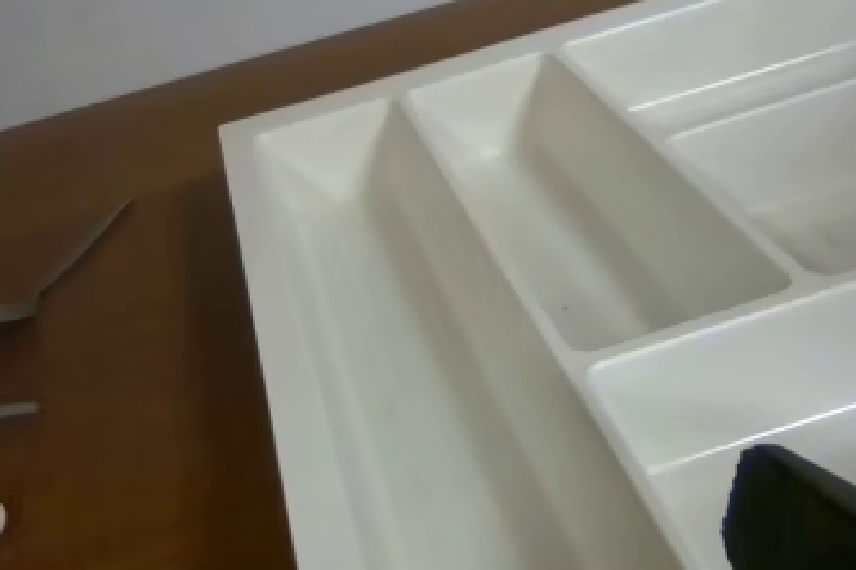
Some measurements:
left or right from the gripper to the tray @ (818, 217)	right
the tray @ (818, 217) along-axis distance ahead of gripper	24.8 centimetres
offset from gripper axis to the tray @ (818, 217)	right by 20.7 centimetres / down by 9.3 centimetres
